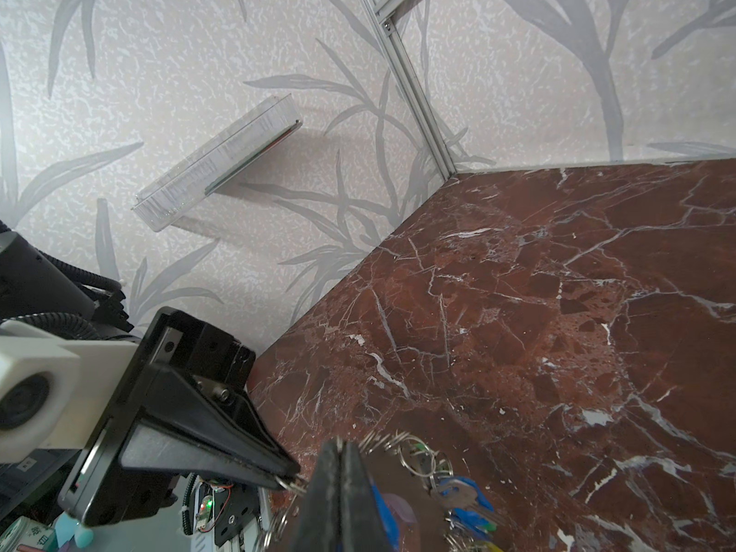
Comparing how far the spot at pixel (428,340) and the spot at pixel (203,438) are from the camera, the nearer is the spot at pixel (203,438).
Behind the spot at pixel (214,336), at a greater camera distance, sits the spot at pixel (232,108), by 45.6 cm.
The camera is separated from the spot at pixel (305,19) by 67.0 cm.
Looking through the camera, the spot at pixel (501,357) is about 39.5 cm away.
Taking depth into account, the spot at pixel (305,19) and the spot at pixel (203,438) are 80.1 cm apart.
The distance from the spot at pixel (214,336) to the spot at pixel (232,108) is 62.1 cm.
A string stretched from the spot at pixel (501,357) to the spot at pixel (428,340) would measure 10.9 cm.
